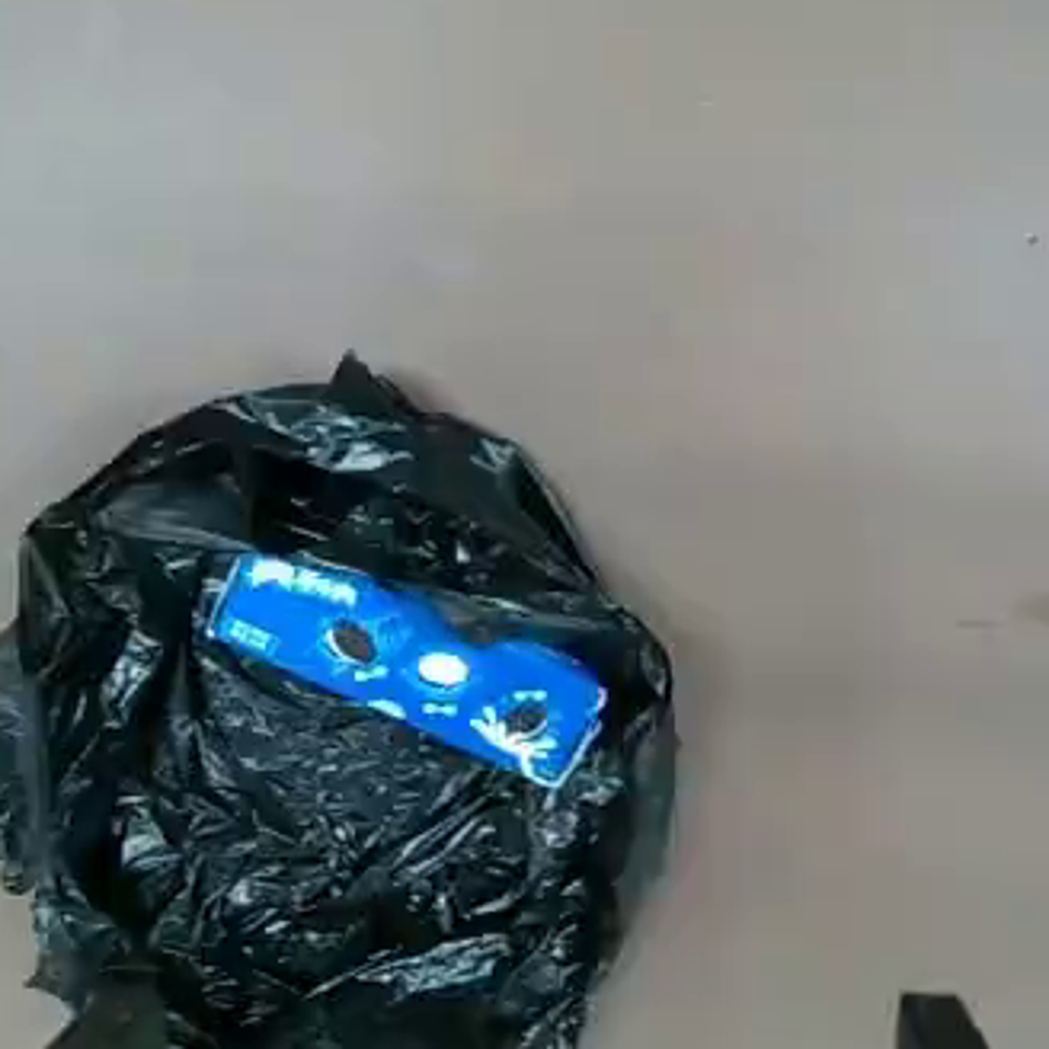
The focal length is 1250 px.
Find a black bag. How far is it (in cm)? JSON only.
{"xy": [327, 785], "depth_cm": 62.6}
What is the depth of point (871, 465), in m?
0.623
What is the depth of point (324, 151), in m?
0.562
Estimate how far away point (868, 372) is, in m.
0.611
